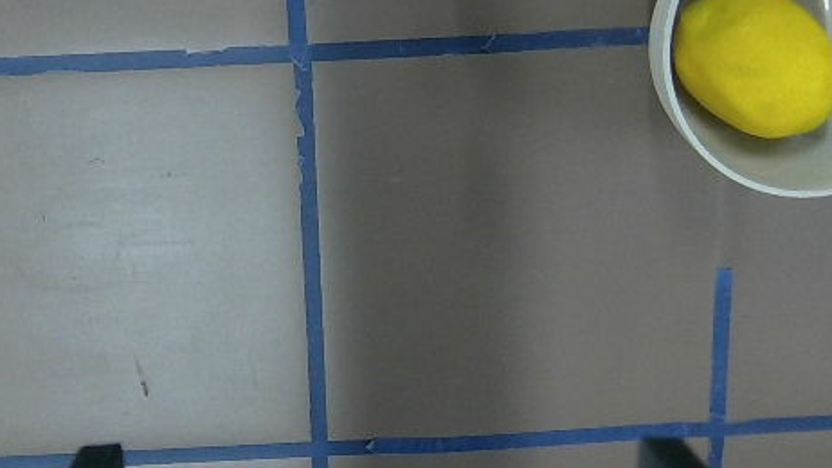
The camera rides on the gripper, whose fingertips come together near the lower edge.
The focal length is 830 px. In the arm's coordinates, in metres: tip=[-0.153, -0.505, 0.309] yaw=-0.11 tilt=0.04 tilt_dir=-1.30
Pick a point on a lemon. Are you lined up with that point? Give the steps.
Lemon: at (757, 60)
Where the gripper would land: (329, 177)
Offset right in the image ≈ 0.207 m
Offset up in the image ≈ 0.064 m
Image right, in the arm's axes = (cos(yaw), sin(yaw)) = (cos(-0.11), sin(-0.11)) = (0.994, -0.110)
Image up, in the arm's axes = (-sin(yaw), cos(yaw)) = (0.110, 0.994)
Move = offset right · image right + offset up · image up = 0.207 · (0.994, -0.110) + 0.064 · (0.110, 0.994) = (0.213, 0.041) m
Target = tip + move = (-0.153, -0.505) + (0.213, 0.041) = (0.060, -0.464) m
Distance to move = √(0.213² + 0.041²) = 0.217 m
Lined up (within 0.02 m)? 0.217 ≥ 0.02, so no
